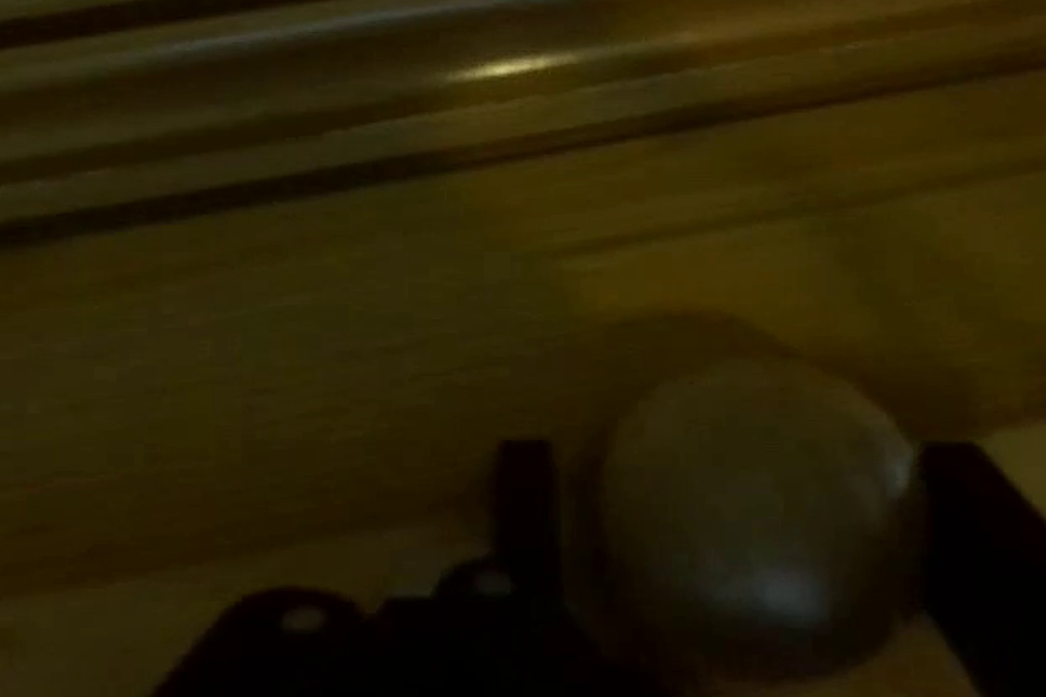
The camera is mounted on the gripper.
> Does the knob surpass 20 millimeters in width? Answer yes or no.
yes
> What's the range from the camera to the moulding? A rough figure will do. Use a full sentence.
As far as I can tell, the moulding is 203 millimeters from the camera.
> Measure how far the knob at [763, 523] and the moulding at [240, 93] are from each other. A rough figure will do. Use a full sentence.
The Euclidean distance from the knob to the moulding measures 111 millimeters.
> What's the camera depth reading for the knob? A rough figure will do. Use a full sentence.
The distance between the camera and the knob comes out to 154 millimeters.
